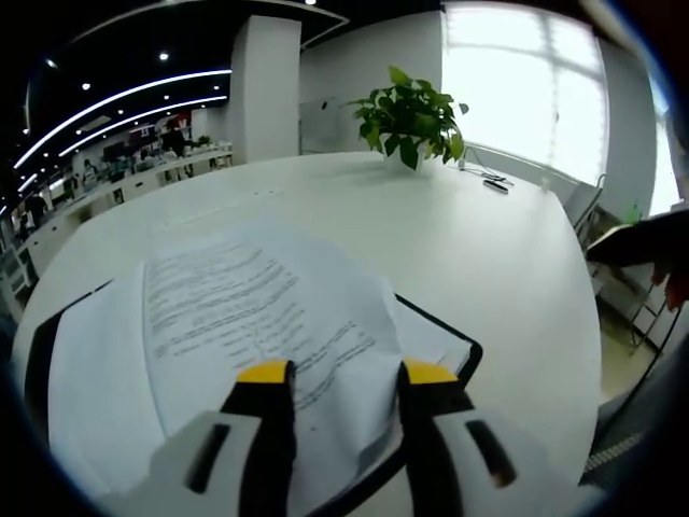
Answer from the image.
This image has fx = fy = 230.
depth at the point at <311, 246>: 24.0cm
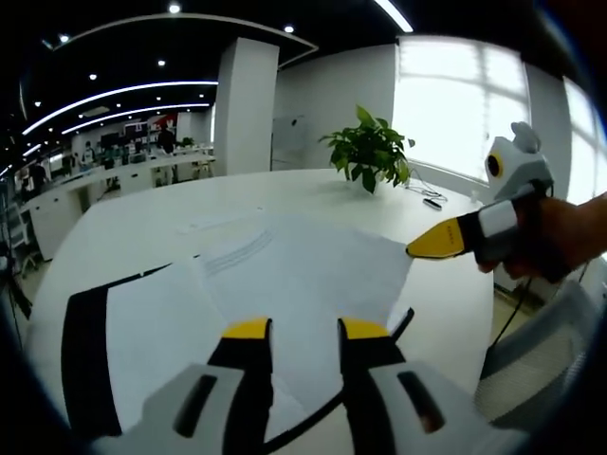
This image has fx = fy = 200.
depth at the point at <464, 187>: 165.3cm
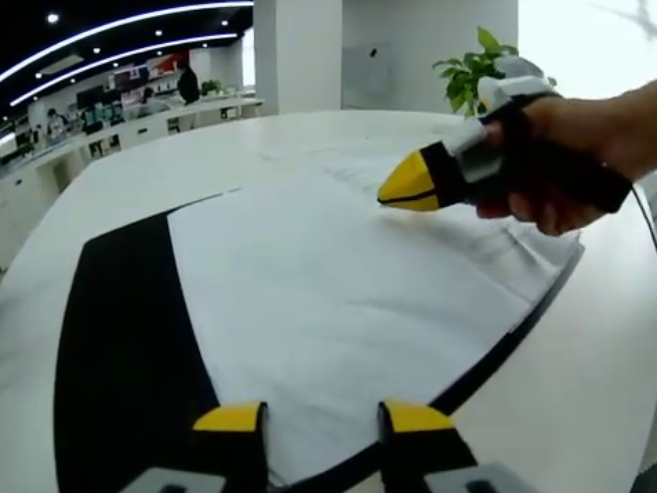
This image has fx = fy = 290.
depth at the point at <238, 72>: 585.7cm
